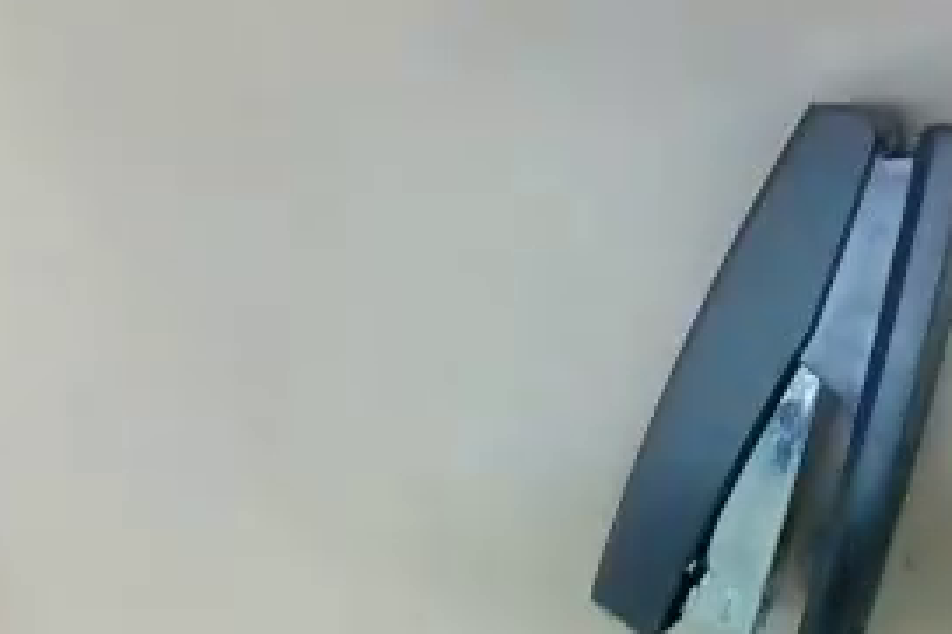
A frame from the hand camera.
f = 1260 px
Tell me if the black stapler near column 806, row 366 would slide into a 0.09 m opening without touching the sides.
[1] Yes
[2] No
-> 1
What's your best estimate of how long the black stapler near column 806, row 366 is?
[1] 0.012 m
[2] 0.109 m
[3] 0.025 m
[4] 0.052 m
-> 2
